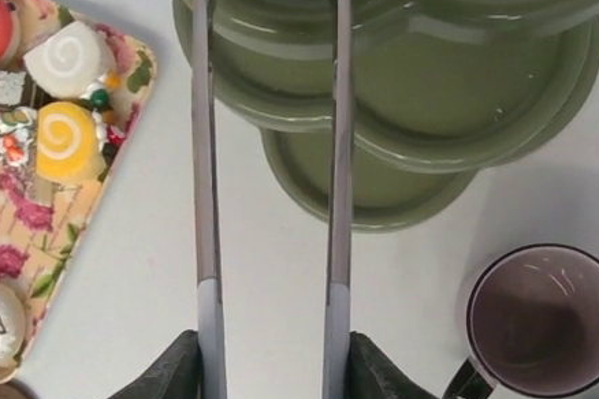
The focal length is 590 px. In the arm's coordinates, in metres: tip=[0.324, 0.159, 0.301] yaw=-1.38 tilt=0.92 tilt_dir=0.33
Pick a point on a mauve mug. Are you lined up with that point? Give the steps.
Mauve mug: pixel (544, 316)
Going straight down, the gripper lands at: (348, 302)
Gap right in the image ~ 0.137 m
Gap up in the image ~ -0.009 m
Image right, in the arm's axes = (cos(yaw), sin(yaw)) = (cos(-1.38), sin(-1.38)) = (0.190, -0.982)
Image up, in the arm's axes = (-sin(yaw), cos(yaw)) = (0.982, 0.190)
Move = gap right * image right + gap up * image up = 0.137 * (0.190, -0.982) + (-0.009) * (0.982, 0.190) = (0.017, -0.136) m
Goal = tip + move = (0.324, 0.159) + (0.017, -0.136) = (0.341, 0.023) m
Distance to move = sqrt(0.017**2 + (-0.136)**2) = 0.137 m
Lined up (within 0.02 m)? 0.137 >= 0.02, so no
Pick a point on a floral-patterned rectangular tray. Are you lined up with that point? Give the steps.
Floral-patterned rectangular tray: pixel (29, 232)
Going straight down, the gripper lands at: (348, 302)
Gap right in the image ~ -0.258 m
Gap up in the image ~ 0.055 m
Image right, in the arm's axes = (cos(yaw), sin(yaw)) = (cos(-1.38), sin(-1.38)) = (0.190, -0.982)
Image up, in the arm's axes = (-sin(yaw), cos(yaw)) = (0.982, 0.190)
Move = gap right * image right + gap up * image up = -0.258 * (0.190, -0.982) + 0.055 * (0.982, 0.190) = (0.005, 0.264) m
Goal = tip + move = (0.324, 0.159) + (0.005, 0.264) = (0.329, 0.423) m
Distance to move = sqrt(0.005**2 + 0.264**2) = 0.264 m
Lined up (within 0.02 m)? 0.264 >= 0.02, so no
